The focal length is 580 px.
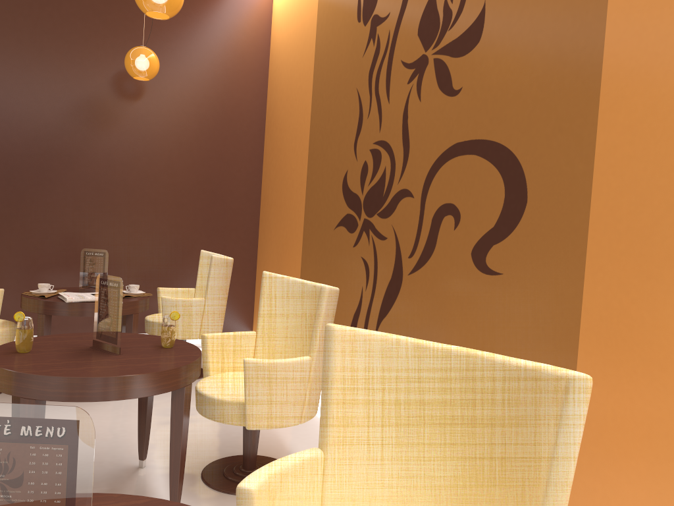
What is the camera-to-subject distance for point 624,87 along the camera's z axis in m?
1.88

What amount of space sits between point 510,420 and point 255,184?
509cm

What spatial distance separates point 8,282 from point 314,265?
2.92 m

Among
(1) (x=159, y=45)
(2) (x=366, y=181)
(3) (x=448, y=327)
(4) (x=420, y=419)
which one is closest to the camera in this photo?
(4) (x=420, y=419)

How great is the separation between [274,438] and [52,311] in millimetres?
1712

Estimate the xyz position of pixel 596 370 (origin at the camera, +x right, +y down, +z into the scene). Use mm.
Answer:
(860, 389, 1934)

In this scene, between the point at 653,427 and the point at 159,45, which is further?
the point at 159,45

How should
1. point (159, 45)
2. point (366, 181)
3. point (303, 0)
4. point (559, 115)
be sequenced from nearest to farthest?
point (559, 115) → point (366, 181) → point (303, 0) → point (159, 45)

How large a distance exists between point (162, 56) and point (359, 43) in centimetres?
270

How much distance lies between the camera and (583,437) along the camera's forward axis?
6.47 feet

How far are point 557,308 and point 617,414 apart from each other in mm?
418

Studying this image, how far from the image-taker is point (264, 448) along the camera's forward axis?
3357 mm

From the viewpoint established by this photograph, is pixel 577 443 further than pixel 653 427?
No

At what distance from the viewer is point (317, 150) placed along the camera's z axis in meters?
4.64

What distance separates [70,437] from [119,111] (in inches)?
213

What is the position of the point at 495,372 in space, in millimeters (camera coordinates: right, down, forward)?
(411, 310, 1516)

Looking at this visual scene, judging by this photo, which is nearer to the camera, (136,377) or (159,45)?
(136,377)

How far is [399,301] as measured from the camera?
324cm

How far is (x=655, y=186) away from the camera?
1760 mm

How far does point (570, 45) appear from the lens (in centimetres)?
211

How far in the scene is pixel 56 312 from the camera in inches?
153

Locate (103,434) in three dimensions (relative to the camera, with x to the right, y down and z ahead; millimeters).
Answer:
(-1364, 1057, 3402)

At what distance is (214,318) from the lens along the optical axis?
4663 mm
